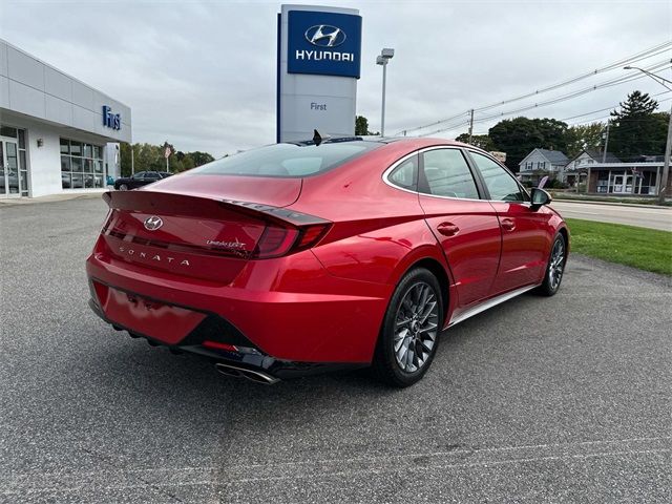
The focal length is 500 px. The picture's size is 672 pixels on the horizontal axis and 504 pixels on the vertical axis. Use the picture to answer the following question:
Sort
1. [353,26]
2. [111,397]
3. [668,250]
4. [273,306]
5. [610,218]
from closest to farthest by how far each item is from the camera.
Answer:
1. [273,306]
2. [111,397]
3. [668,250]
4. [353,26]
5. [610,218]

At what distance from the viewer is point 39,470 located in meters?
2.20

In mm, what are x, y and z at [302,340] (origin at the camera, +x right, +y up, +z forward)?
(-163, -437, 2451)

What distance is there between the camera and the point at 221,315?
7.78 feet

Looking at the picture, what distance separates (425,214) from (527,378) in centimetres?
132

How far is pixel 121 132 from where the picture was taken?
3042cm

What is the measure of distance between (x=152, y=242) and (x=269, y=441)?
1224 millimetres

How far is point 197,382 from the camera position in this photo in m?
3.11

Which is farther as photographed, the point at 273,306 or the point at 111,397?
the point at 111,397

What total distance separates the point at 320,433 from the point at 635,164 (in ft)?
205

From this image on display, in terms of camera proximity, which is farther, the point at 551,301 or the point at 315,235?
the point at 551,301

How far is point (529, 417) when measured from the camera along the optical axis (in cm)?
282

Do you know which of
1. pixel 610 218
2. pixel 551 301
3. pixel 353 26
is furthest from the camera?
pixel 610 218

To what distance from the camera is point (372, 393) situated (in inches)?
121

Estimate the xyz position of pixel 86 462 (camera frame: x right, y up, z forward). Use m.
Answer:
(-1.14, -0.96, 2.27)

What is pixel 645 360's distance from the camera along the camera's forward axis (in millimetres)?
3744

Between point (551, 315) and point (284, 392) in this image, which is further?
point (551, 315)

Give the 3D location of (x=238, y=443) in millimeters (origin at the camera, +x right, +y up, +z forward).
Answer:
(-485, -957, 2486)

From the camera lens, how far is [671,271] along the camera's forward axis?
7.00 metres

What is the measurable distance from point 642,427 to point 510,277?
1.79m

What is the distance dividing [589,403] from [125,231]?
296 cm

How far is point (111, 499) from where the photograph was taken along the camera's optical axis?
80.0 inches

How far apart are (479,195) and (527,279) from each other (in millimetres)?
1304
